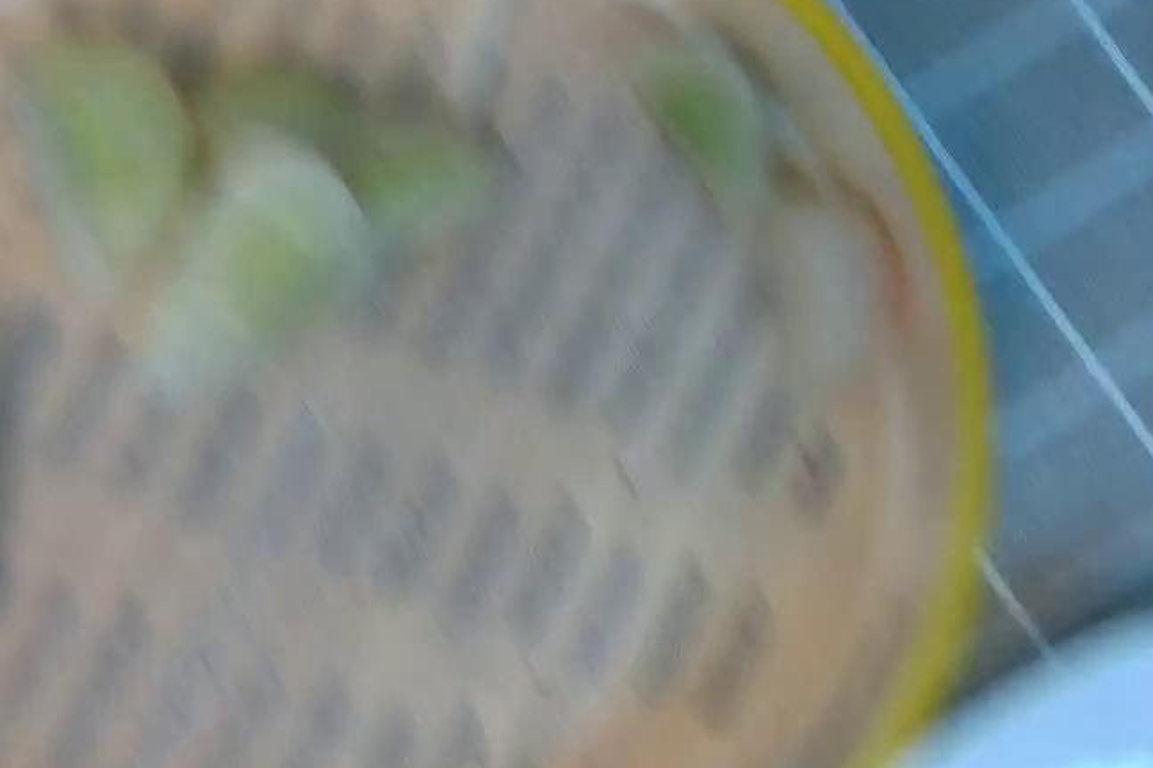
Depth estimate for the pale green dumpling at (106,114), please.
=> 29.1 cm
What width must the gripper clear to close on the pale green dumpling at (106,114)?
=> 3.1 cm
